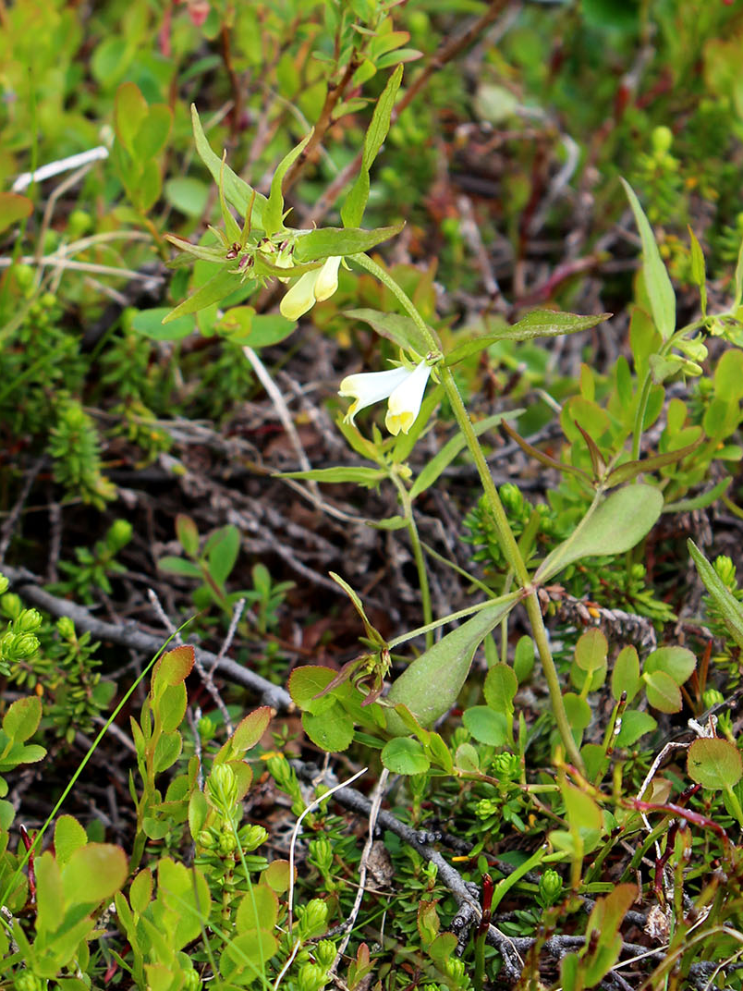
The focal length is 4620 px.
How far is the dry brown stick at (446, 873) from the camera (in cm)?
77.9
